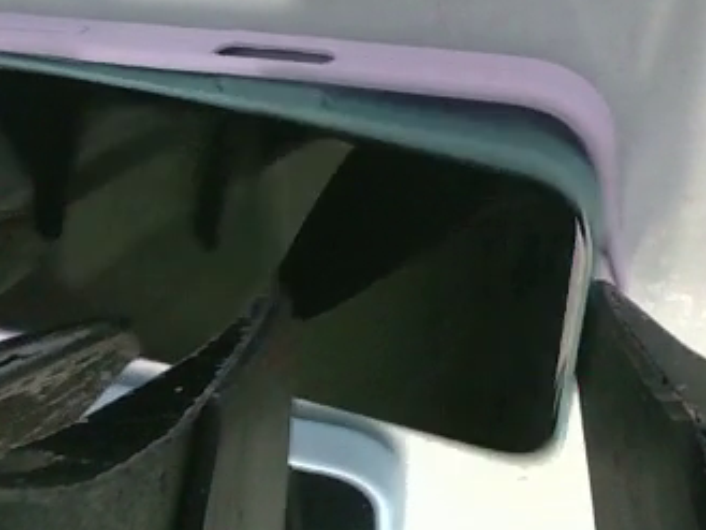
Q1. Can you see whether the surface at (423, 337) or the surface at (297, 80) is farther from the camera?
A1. surface at (423, 337)

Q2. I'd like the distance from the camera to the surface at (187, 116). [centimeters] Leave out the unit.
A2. 13.5

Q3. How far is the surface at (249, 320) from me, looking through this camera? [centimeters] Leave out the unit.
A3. 12.6

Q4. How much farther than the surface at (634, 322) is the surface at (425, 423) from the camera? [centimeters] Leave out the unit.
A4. 4.4

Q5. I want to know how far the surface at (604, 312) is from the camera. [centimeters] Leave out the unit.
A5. 12.3

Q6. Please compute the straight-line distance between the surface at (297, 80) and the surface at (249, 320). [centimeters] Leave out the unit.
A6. 3.6

